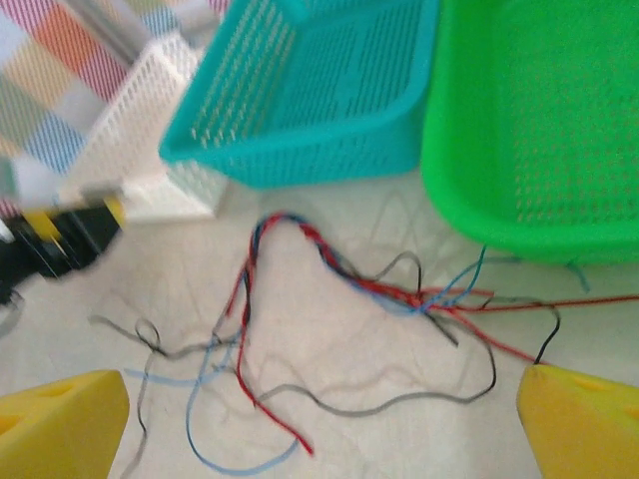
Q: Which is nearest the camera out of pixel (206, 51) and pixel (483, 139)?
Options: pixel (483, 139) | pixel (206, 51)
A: pixel (483, 139)
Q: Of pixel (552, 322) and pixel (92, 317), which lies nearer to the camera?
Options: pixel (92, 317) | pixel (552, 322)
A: pixel (552, 322)
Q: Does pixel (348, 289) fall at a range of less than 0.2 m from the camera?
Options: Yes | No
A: No
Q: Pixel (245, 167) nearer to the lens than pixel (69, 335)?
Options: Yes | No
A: Yes
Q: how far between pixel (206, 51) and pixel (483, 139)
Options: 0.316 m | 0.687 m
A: 0.316 m
